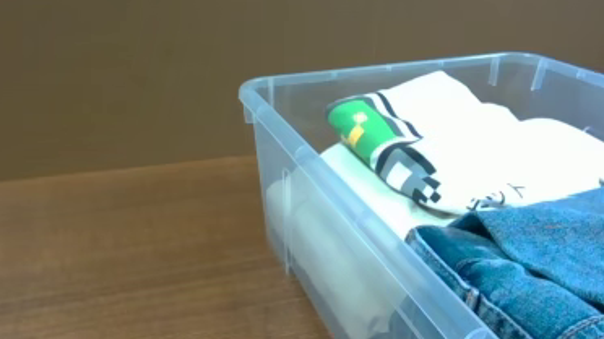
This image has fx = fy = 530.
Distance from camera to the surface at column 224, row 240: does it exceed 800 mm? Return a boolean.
False

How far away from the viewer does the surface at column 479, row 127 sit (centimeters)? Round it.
41 cm

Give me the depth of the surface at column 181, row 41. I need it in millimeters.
552 mm

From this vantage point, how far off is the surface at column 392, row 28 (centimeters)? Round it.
61 cm

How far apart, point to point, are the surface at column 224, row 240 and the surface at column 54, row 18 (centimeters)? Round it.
28 cm

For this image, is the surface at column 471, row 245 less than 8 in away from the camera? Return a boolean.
False

